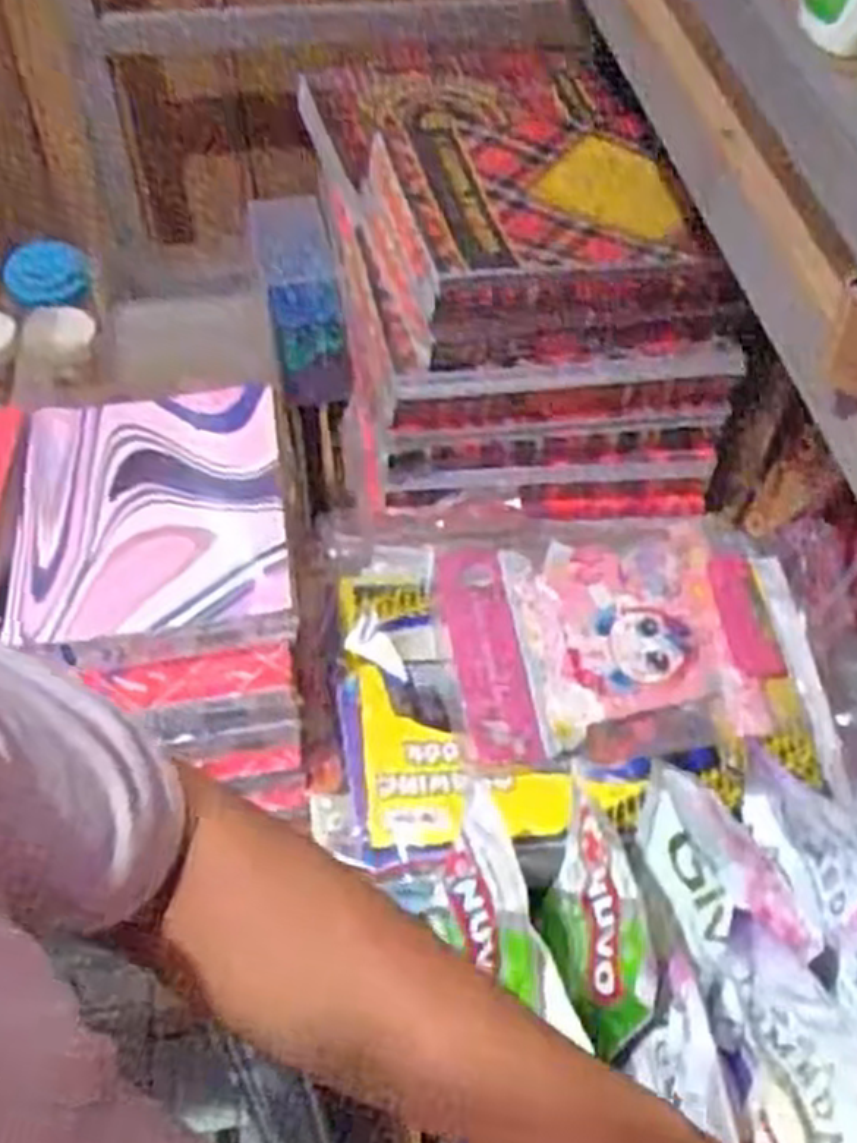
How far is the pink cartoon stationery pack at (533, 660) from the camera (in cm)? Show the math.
Endpoints: (336, 573), (783, 576)
Physical size: about 30.2 cm
Size in pixels = sqrt((783 - 336)^2 + (576 - 573)^2) = 447 px
Focal length: about 1120 px
Depth = focal length * physical size / size in pixels = 1120 * 30.2 / 447 = 75.7 cm
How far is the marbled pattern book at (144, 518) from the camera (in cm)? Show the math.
Endpoints: (15, 521), (285, 519)
Physical size: about 17.0 cm
Size in pixels = sqrt((285 - 15)^2 + (521 - 519)^2) = 270 px
Depth = focal length * physical size / size in pixels = 1120 * 17.0 / 270 = 70.5 cm
